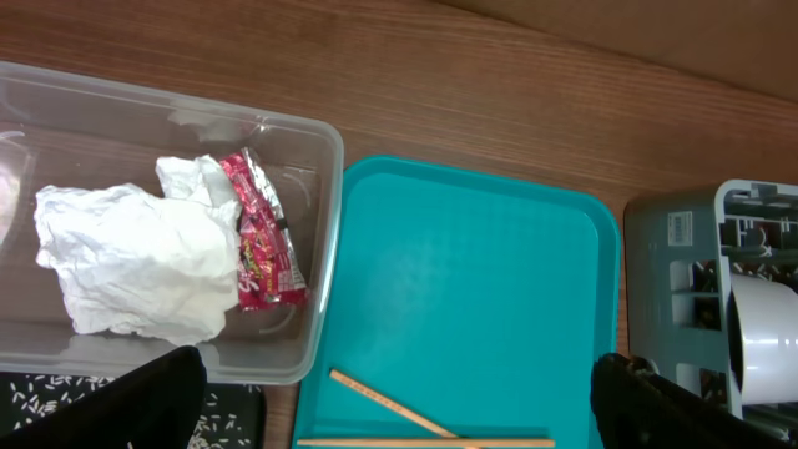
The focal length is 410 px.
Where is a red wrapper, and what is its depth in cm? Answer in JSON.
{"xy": [261, 237], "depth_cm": 34.9}
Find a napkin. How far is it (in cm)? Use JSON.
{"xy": [131, 255], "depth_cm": 32.8}
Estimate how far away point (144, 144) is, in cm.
35.7
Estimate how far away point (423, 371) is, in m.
0.381
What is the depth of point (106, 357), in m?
0.286
